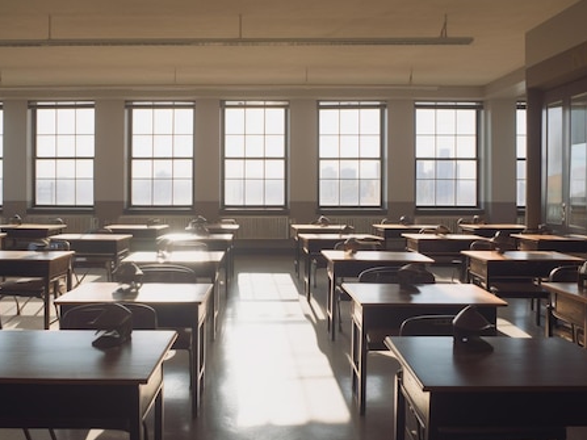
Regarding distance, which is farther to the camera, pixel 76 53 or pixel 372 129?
pixel 372 129

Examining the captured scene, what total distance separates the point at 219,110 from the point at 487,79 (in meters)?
5.19

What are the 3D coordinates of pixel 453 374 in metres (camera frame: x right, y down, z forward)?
(0.54, 0.52, 2.01)

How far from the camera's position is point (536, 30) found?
25.5 feet

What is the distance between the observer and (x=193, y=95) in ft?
37.7

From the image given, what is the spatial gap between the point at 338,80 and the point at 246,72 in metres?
1.84

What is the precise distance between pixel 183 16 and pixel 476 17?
3.57 meters

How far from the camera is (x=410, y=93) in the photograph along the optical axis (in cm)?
1147

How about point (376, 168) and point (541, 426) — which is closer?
point (541, 426)

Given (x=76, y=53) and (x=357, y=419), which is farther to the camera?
(x=76, y=53)

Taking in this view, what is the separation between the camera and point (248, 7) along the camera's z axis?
6724mm

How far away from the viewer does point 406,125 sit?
469 inches

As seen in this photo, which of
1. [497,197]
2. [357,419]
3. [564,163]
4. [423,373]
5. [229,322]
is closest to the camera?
[423,373]

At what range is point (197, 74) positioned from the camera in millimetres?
10212

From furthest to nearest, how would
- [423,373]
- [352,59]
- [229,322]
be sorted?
[352,59] → [229,322] → [423,373]

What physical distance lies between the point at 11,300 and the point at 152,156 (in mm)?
5460

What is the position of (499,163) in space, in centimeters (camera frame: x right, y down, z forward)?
(408, -112, 1181)

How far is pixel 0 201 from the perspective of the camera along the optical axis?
38.7 feet

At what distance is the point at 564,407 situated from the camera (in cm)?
199

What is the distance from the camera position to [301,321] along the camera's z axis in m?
5.89

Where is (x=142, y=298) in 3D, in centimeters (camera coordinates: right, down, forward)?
(-87, 45, 331)

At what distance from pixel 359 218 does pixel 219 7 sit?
19.9ft

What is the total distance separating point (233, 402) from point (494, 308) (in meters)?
1.65
